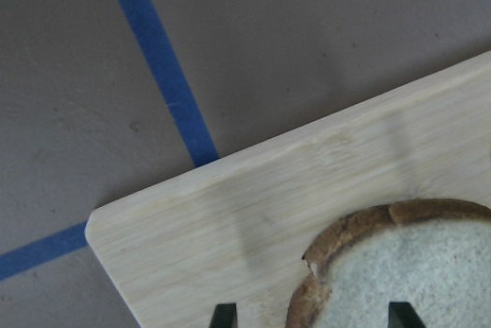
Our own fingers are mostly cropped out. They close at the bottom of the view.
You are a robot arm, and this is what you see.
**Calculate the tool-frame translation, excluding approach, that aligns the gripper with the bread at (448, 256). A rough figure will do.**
right: 55 mm; up: 21 mm

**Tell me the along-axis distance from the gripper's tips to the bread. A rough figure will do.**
16 mm

